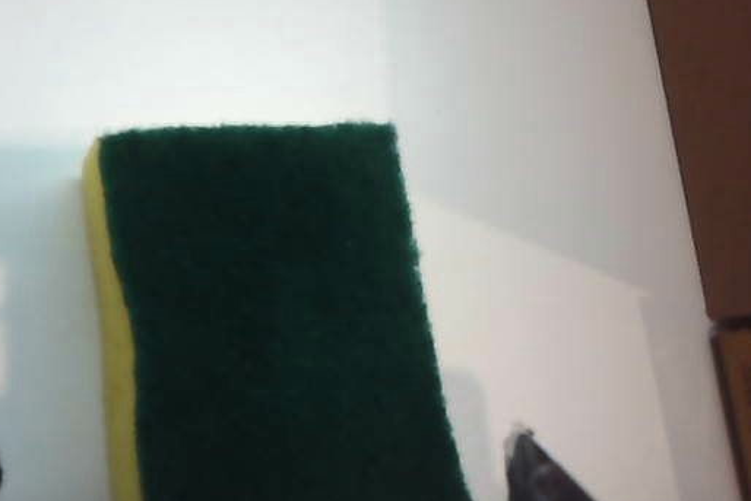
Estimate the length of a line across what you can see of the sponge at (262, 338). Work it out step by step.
True span ≈ 7.0 cm
Opposite edges: (103, 353), (427, 324)
Span in pixels = √((427 - 103)² + (353 - 324)²) = 325 px
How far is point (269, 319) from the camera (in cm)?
13.3
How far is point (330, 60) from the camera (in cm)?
18.9
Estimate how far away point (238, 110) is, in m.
0.172
